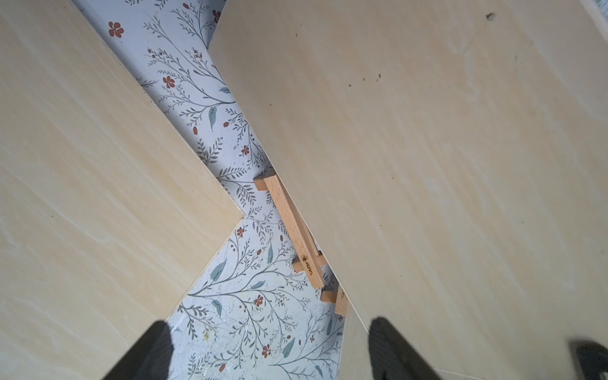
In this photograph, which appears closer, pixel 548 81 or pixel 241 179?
pixel 548 81

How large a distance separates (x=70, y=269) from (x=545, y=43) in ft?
1.157

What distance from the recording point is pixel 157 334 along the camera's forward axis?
82mm

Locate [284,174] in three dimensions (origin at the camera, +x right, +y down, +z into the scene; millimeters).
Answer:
(-24, -18, 332)

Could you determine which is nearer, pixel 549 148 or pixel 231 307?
pixel 549 148

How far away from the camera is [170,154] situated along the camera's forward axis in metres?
0.287

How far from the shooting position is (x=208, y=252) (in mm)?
313

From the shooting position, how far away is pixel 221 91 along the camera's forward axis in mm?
387

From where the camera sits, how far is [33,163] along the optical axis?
0.677ft

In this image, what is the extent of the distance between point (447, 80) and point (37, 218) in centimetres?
32.0

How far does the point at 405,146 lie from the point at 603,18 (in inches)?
4.33

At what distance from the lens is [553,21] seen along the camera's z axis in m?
0.152

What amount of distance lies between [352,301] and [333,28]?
272 millimetres

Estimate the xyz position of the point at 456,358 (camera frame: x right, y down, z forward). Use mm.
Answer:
(138, 145, 294)

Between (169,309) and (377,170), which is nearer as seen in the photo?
(377,170)

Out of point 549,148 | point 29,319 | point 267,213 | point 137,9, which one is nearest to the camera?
point 549,148

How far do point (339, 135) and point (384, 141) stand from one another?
4.1cm

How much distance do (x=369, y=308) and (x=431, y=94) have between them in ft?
0.759

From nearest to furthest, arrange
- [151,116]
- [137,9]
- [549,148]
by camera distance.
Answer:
[549,148]
[151,116]
[137,9]

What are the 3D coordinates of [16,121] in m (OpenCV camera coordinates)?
(-0.233, -0.051, 0.199)

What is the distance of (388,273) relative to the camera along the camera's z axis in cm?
29.7

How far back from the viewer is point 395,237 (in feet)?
0.889

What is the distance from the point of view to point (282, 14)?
0.239 metres
